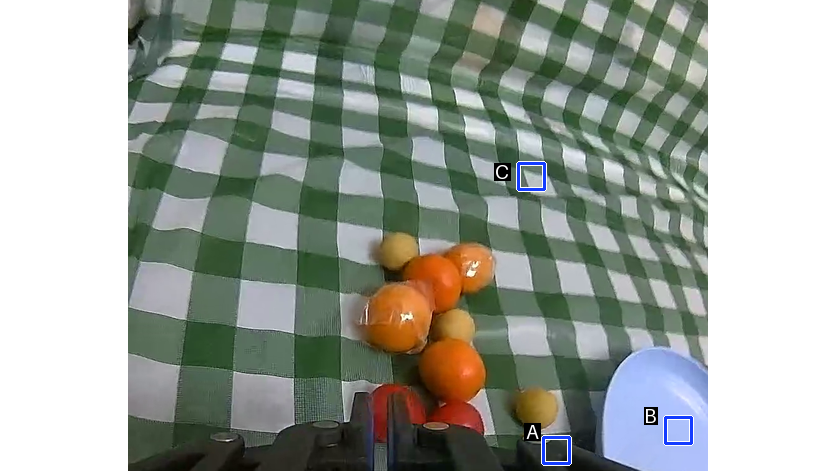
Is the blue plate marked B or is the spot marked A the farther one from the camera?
The blue plate marked B.
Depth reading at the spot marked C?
Roughly 45.4 cm.
